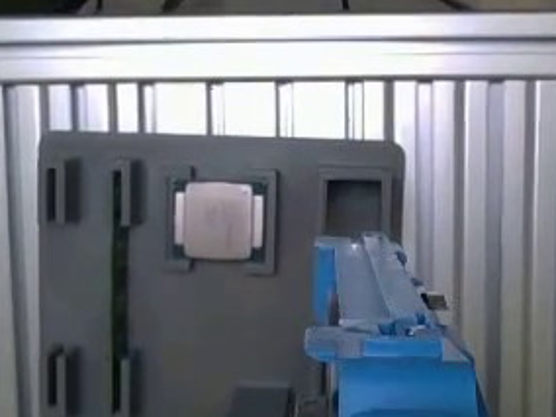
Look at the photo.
Q: How far from the camera would you say point (288, 34) is?
A: Estimated at 43.7 cm.
Q: Looking at this photo, what's the depth of point (396, 220)?
A: Its depth is about 43.3 cm.
Q: From where the camera stands, is point (26, 46) or point (349, 347) closer?
A: Pretty sure it's point (349, 347).
Q: Point (116, 278) — depth?
A: 43.5 cm.
Q: Does point (6, 335) fall at a range of less than 35 cm from the camera? Write 1 for yes and 0 for no.
A: 0
Q: I want to know how far point (42, 132) is from the camera.
A: 45.0 cm.
